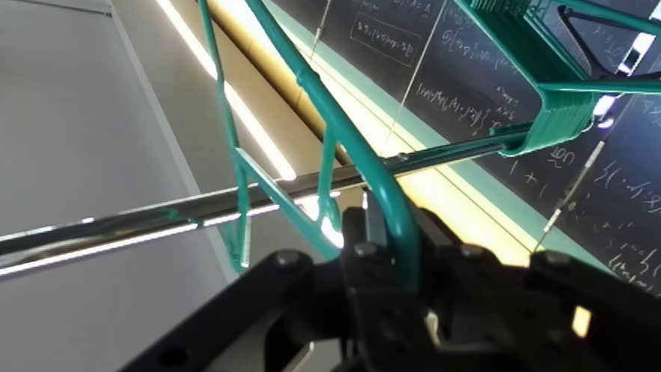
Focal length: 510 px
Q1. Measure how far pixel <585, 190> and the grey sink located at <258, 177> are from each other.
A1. I don't see any grey sink in this image.

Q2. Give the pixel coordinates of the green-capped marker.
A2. The camera can't see the green-capped marker from here.

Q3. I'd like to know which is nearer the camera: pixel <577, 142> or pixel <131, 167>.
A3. pixel <577, 142>

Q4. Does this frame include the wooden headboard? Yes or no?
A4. no

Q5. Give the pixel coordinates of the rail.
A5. <39, 244>

